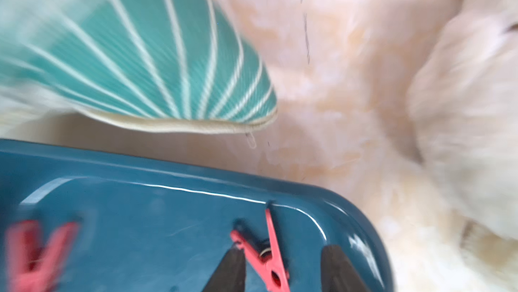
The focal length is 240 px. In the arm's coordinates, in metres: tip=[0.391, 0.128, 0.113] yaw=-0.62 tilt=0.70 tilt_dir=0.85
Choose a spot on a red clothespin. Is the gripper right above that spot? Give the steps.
Red clothespin: at (267, 263)
Spot straight below the gripper: (272, 232)
Offset right in the picture ≈ -0.002 m
Offset up in the picture ≈ -0.019 m
Picture right, in the arm's axes = (cos(yaw), sin(yaw)) = (cos(-0.62), sin(-0.62)) = (0.814, -0.581)
Picture up, in the arm's axes = (-sin(yaw), cos(yaw)) = (0.581, 0.814)
Move = offset right * picture right + offset up * picture up = -0.002 * (0.814, -0.581) + (-0.019) * (0.581, 0.814) = (-0.013, -0.014) m
Target = tip + move = (0.391, 0.128) + (-0.013, -0.014) = (0.378, 0.114) m
Length of the move = sqrt((-0.013)^2 + (-0.014)^2) = 0.019 m
Lined up (within 0.02 m)? 0.019 < 0.02, so yes
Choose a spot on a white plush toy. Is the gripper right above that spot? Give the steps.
White plush toy: at (515, 92)
Spot straight below the gripper: (272, 232)
Offset right in the picture ≈ 0.110 m
Offset up in the picture ≈ 0.071 m
Picture right, in the arm's axes = (cos(yaw), sin(yaw)) = (cos(-0.62), sin(-0.62)) = (0.814, -0.581)
Picture up, in the arm's axes = (-sin(yaw), cos(yaw)) = (0.581, 0.814)
Move = offset right * picture right + offset up * picture up = 0.110 * (0.814, -0.581) + 0.071 * (0.581, 0.814) = (0.131, -0.006) m
Target = tip + move = (0.391, 0.128) + (0.131, -0.006) = (0.522, 0.122) m
Length of the move = sqrt(0.131^2 + (-0.006)^2) = 0.131 m
Lined up (within 0.02 m)? 0.131 >= 0.02, so no
